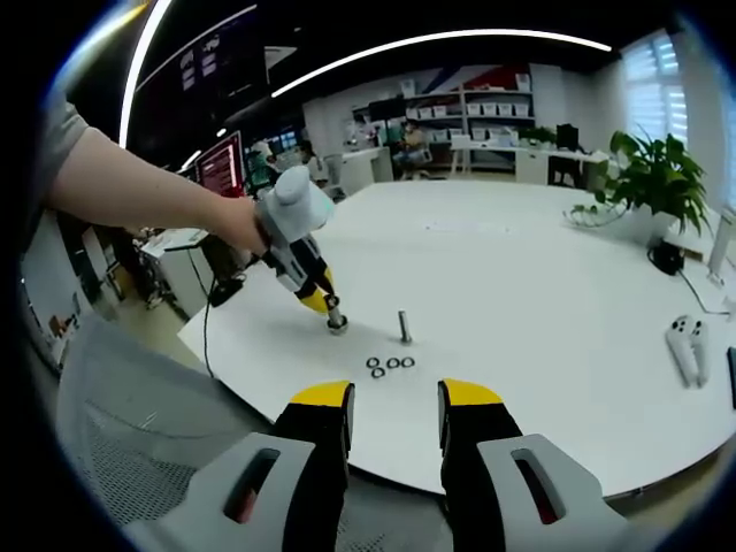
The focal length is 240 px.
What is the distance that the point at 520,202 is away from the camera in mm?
765

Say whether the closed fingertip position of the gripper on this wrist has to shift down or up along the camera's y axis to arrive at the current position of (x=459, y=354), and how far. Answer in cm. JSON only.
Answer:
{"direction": "down", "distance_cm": 5.3}

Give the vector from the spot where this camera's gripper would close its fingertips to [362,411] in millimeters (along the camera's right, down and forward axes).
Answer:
(-40, 111, 140)

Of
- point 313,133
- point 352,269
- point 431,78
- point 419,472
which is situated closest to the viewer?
point 419,472

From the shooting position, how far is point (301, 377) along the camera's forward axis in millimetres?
323

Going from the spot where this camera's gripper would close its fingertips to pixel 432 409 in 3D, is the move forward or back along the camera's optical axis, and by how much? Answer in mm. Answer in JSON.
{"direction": "forward", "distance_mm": 127}

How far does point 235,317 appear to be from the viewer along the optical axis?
47.6 cm

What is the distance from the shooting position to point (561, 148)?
8.067 feet

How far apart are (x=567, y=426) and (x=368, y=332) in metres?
0.322

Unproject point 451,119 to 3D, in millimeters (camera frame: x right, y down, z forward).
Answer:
(1470, -3569, 4560)

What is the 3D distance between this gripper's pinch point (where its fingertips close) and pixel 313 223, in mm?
191

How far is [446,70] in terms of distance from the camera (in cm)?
390.4

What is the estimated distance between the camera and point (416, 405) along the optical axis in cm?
26.3

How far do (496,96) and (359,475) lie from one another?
5899mm

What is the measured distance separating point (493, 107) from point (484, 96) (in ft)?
1.086

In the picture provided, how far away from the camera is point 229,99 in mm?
2978

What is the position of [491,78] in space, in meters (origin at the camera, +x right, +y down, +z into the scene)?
(2.253, -4.241, 3.569)

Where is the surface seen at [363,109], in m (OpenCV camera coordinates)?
(-0.534, -3.962, 4.807)

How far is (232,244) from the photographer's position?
0.856 feet

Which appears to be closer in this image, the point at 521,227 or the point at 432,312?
the point at 432,312

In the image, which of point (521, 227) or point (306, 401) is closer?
point (306, 401)

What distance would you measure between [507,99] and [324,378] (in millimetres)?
5780

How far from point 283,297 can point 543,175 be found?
305.6 centimetres

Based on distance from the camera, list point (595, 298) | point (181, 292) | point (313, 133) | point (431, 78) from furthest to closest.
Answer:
1. point (313, 133)
2. point (431, 78)
3. point (181, 292)
4. point (595, 298)

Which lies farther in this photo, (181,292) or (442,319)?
(181,292)

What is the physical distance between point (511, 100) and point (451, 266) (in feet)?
17.882

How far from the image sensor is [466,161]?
4.438 metres
